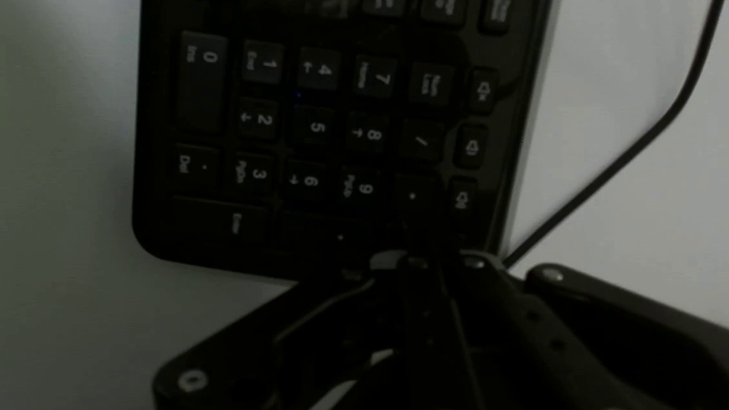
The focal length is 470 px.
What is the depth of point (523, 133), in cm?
16.7
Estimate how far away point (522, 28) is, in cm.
15.7
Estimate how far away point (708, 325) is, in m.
0.101
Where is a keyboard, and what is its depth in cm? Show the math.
Pixel: (338, 72)
Edge pixels: (137, 120), (526, 120)
Size in pixels = 526 - 137 = 389 px
True size: about 13.6 cm
Distance from the camera = focal length * true size / size in pixels = 470 * 13.6 / 389 = 16.4 cm
